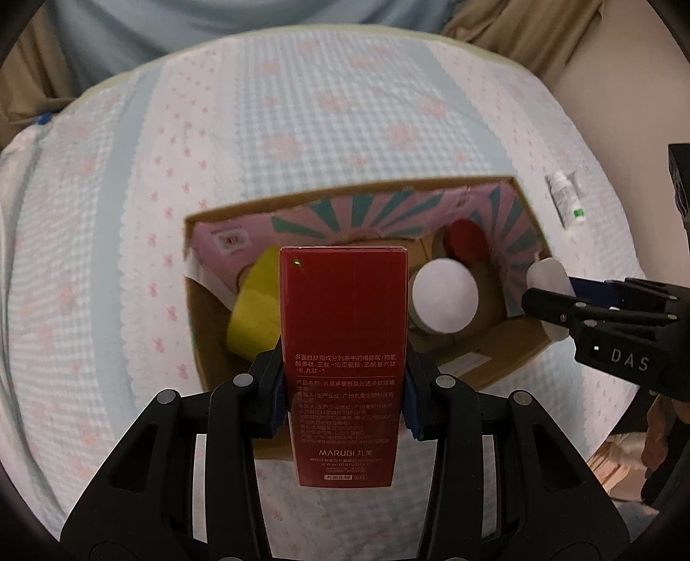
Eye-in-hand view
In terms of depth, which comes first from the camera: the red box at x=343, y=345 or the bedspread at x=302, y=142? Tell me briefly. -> The red box is nearer.
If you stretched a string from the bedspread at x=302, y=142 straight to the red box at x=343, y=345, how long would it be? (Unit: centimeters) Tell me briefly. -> Somewhere around 29.2cm.
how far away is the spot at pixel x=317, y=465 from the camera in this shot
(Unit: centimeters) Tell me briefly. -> About 8.5cm from the camera.
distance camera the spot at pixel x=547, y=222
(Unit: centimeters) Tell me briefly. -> I'd estimate 35.2cm.
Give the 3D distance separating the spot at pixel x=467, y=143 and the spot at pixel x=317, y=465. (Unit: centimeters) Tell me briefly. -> I'd say 44.9cm.
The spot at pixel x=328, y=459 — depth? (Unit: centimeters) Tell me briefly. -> Its depth is about 8.5cm.
